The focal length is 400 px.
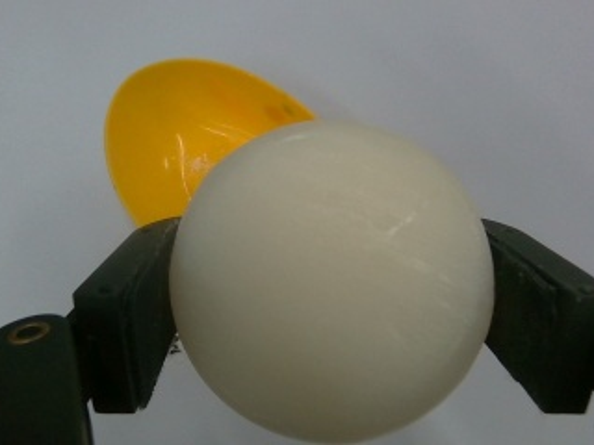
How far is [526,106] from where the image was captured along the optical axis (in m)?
0.210

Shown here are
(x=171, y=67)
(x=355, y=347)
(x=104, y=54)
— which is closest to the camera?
(x=355, y=347)

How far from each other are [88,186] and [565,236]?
9.42 inches

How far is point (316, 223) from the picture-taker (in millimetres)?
76

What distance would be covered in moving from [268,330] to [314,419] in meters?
0.019

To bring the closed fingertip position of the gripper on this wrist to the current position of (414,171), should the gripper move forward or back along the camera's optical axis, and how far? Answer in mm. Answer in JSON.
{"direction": "back", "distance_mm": 32}

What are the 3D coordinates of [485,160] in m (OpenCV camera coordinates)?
(0.095, -0.031, 0.204)

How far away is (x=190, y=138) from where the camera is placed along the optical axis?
0.580ft

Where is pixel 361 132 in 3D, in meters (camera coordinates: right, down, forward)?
(0.013, -0.019, 0.084)

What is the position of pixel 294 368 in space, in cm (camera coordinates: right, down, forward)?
(-0.1, 2.7, 7.6)

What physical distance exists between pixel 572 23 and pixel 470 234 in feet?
0.701

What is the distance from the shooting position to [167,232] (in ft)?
0.290

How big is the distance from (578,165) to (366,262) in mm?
181

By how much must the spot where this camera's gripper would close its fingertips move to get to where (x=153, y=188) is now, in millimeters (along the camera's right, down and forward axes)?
(-66, -21, 52)

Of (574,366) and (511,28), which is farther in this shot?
(511,28)

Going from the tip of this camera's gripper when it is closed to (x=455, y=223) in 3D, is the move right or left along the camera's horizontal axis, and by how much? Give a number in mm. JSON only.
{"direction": "right", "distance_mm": 24}

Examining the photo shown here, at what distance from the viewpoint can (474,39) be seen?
0.223m

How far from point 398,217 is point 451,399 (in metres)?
0.135

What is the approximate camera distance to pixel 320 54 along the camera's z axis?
226mm

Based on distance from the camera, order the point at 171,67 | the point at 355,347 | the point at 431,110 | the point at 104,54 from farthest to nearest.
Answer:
1. the point at 104,54
2. the point at 431,110
3. the point at 171,67
4. the point at 355,347

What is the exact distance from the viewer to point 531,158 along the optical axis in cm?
20.3

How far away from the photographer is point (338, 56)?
225 millimetres

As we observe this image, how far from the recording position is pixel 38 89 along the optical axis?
0.756 feet

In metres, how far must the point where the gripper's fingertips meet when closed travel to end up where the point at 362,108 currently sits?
0.126

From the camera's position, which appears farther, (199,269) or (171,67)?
(171,67)

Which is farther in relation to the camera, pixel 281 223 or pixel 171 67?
pixel 171 67

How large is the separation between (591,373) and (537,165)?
0.523ft
